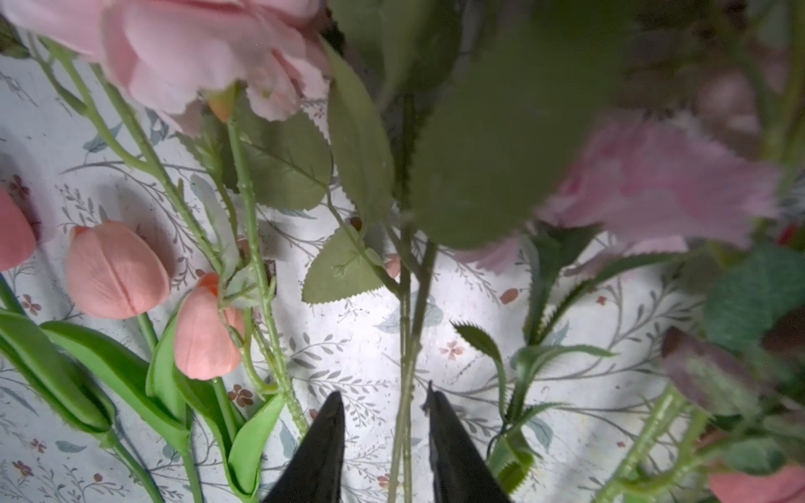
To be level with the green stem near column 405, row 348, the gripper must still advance 3.9 centimetres.
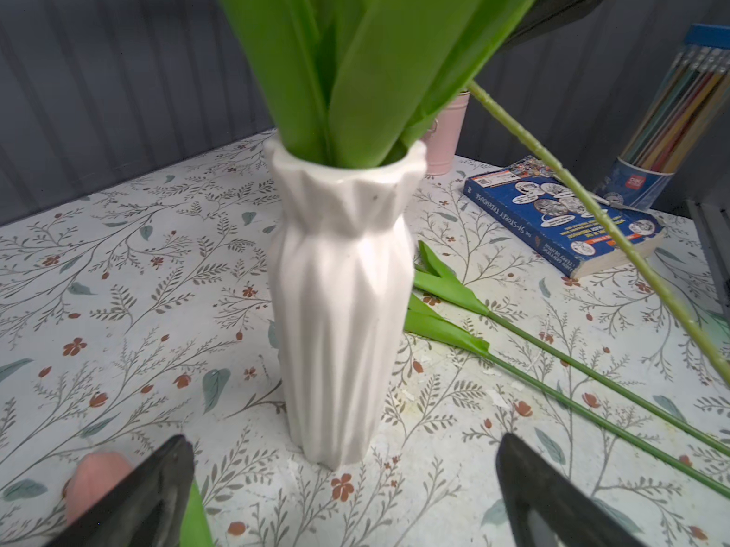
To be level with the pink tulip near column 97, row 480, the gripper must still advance 3.7 centimetres.
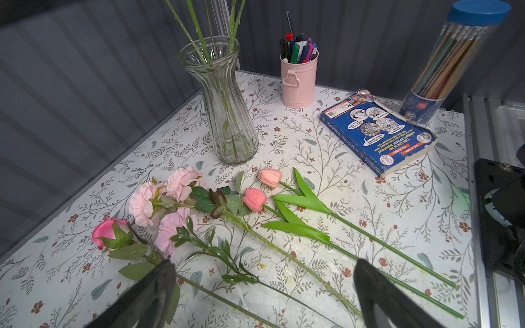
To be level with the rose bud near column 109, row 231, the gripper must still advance 16.8 centimetres.
